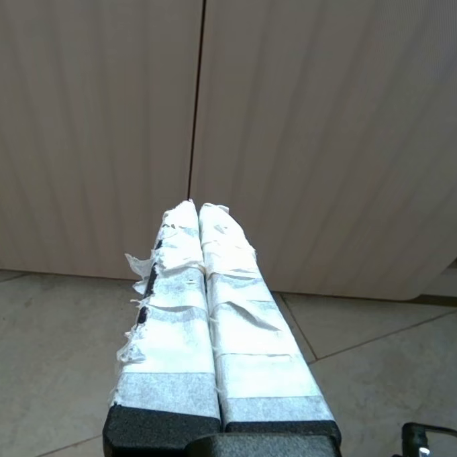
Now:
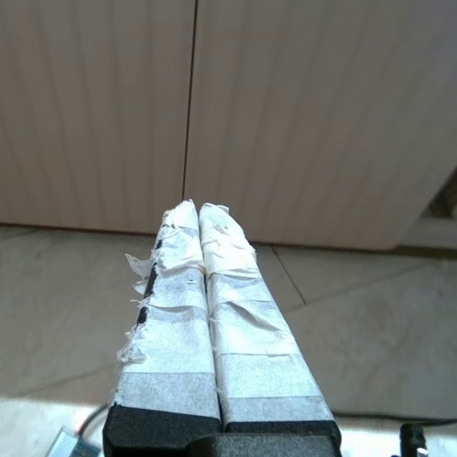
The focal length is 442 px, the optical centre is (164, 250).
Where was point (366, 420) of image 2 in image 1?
out of view
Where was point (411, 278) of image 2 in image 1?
[432, 329]
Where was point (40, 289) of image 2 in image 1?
[29, 342]
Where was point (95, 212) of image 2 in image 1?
[89, 259]
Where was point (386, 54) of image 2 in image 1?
[419, 109]
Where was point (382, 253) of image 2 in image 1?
[400, 300]
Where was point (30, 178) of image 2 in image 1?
[17, 226]
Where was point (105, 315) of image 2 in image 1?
[100, 372]
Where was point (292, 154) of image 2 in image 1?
[306, 208]
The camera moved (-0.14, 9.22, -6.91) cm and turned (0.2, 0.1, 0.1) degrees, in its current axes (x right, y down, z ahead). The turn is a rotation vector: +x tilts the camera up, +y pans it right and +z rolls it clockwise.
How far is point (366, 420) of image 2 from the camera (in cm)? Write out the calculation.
Match in image 1: out of view, so can't triangulate
Estimated depth ≈ 72.2 cm
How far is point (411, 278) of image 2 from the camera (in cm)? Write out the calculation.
Match in image 1: (432, 329)
Lens distortion: small
With the camera's turn undone = (432, 329) rotated by (-0.2, -0.1, -0.1) degrees = (431, 330)
Shift in y = 330 - 278 = 52 px
Pixels from centre = 330 - 250 = 80 px
Depth = (focal length × move down - pixels from centre × move ahead) / shift = (442 × 9.22 - 80 × (-6.91)) / 52 = (4075.24 - (-552.8)) / 52 = 4628.04 / 52 = 89.0 cm
